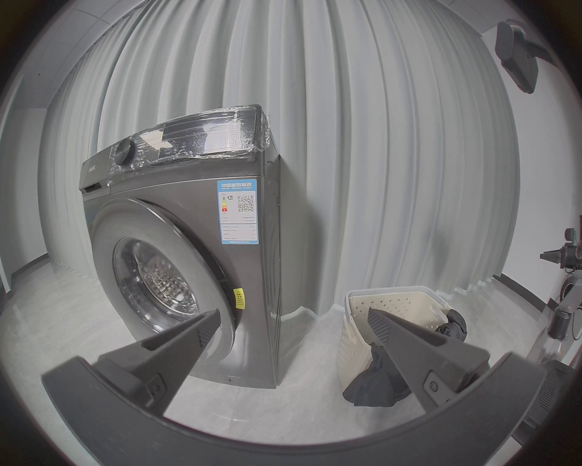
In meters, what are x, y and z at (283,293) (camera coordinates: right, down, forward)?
(-0.037, 0.309, 0.781)

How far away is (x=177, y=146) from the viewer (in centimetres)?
21.5

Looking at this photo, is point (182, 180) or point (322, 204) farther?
point (322, 204)

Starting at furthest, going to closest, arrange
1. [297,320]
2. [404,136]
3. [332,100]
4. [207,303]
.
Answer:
[297,320]
[404,136]
[332,100]
[207,303]

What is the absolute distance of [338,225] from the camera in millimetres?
706

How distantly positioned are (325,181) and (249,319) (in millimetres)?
582

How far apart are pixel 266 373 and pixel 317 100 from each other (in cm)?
107.1

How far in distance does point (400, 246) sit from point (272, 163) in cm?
73.7

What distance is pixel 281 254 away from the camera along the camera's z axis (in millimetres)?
715

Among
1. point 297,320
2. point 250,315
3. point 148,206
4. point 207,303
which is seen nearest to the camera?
point 148,206

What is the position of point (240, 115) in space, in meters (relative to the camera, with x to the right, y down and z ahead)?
(-0.081, -0.189, 0.212)

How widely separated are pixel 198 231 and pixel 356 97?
0.87 metres

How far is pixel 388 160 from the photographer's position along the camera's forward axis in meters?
0.60

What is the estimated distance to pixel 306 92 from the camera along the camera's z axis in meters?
0.59

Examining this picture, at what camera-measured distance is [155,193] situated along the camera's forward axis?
0.24 metres

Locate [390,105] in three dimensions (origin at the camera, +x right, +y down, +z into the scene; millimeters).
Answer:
(475, -608, 542)

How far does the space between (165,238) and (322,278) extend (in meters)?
0.69

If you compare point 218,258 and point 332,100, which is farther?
point 332,100

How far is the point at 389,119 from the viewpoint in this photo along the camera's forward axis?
1.827 ft

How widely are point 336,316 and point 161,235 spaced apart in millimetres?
931

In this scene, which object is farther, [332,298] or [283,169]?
[332,298]

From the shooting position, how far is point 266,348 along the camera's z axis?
35.4cm

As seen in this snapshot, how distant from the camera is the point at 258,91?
573mm
